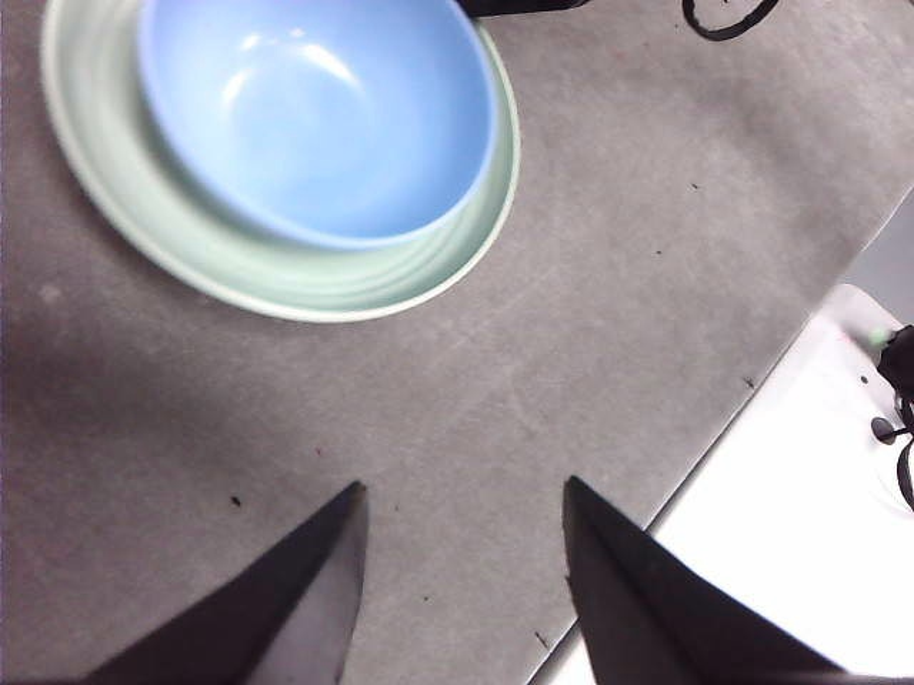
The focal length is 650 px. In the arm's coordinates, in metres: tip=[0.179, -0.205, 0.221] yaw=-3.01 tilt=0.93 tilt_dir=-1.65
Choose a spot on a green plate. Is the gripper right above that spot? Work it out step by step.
Green plate: at (264, 274)
Where the gripper would land: (350, 635)
Error right in the image ≈ -0.061 m
Error up in the image ≈ 0.152 m
Image right, in the arm's axes = (cos(yaw), sin(yaw)) = (cos(-3.01), sin(-3.01)) = (-0.991, -0.131)
Image up, in the arm's axes = (-sin(yaw), cos(yaw)) = (0.131, -0.991)
Move = error right × image right + error up × image up = -0.061 × (-0.991, -0.131) + 0.152 × (0.131, -0.991) = (0.080, -0.143) m
Goal = tip + move = (0.179, -0.205) + (0.080, -0.143) = (0.259, -0.348) m
Distance to move = √(0.080² + (-0.143)²) = 0.164 m
Lined up (within 0.02 m)? 0.164 ≥ 0.02, so no
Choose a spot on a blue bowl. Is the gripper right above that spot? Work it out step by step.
Blue bowl: at (334, 120)
Where the gripper would land: (350, 635)
Error right in the image ≈ -0.038 m
Error up in the image ≈ 0.242 m
Image right, in the arm's axes = (cos(yaw), sin(yaw)) = (cos(-3.01), sin(-3.01)) = (-0.991, -0.131)
Image up, in the arm's axes = (-sin(yaw), cos(yaw)) = (0.131, -0.991)
Move = error right × image right + error up × image up = -0.038 × (-0.991, -0.131) + 0.242 × (0.131, -0.991) = (0.069, -0.235) m
Goal = tip + move = (0.179, -0.205) + (0.069, -0.235) = (0.248, -0.440) m
Distance to move = √(0.069² + (-0.235)²) = 0.245 m
Lined up (within 0.02 m)? 0.245 ≥ 0.02, so no
